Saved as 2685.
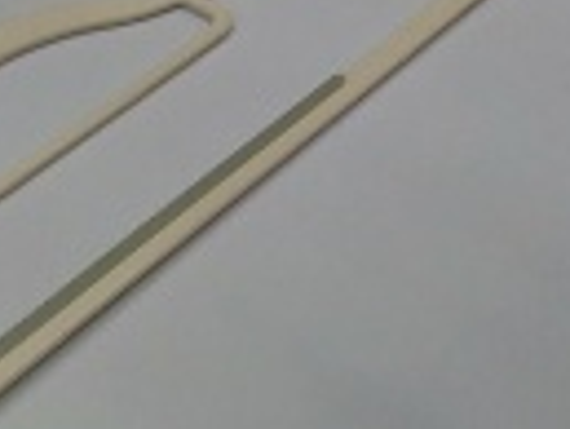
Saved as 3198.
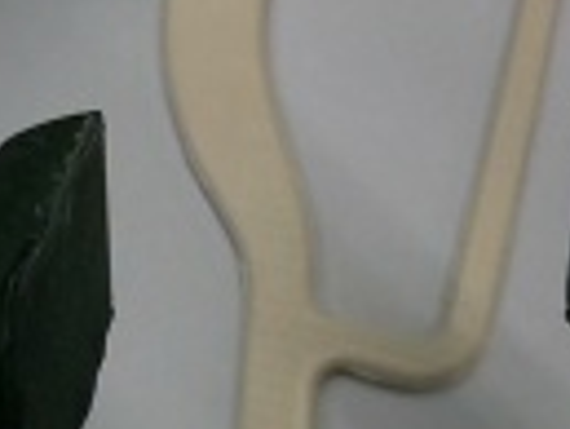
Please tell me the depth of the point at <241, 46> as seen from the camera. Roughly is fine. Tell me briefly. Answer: Depth: 17 cm.
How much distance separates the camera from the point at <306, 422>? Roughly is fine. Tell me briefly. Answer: Depth: 14 cm.
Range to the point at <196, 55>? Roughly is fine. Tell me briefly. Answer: Somewhere near 17 cm.
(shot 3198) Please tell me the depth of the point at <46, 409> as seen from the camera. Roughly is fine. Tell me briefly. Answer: Depth: 8 cm.
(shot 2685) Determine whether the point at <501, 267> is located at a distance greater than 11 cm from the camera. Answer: yes
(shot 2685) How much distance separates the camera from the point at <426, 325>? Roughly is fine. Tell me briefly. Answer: About 25 cm.
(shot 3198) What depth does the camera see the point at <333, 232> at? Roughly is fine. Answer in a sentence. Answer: The point at <333, 232> sits about 15 cm away.
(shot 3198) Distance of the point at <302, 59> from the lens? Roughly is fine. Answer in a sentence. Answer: Its depth is about 17 cm.
